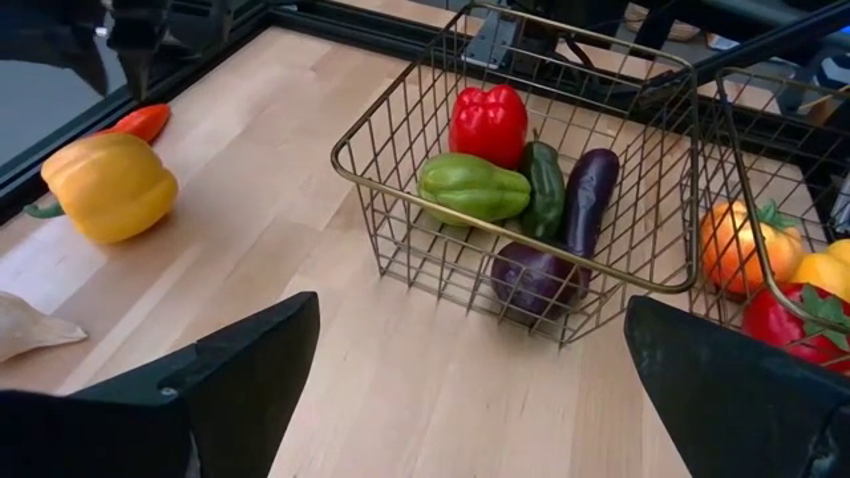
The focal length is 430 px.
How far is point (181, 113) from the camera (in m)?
0.454
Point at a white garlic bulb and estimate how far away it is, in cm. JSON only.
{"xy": [31, 329], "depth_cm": 27.3}
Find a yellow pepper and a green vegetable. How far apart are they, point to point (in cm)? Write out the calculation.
Yellow pepper: at (108, 178), depth ≈ 30.6 cm
Green vegetable: at (468, 185), depth ≈ 35.2 cm
Gap across the image ≈ 26.3 cm
Depth gap = 35.2 − 30.6 = 4.6 cm
Straight-line distance = √(gap across the image² + depth gap²) = √(26.3² + 4.6²) = 26.7 cm
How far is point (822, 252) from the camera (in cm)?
33.1
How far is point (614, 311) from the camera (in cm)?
34.9
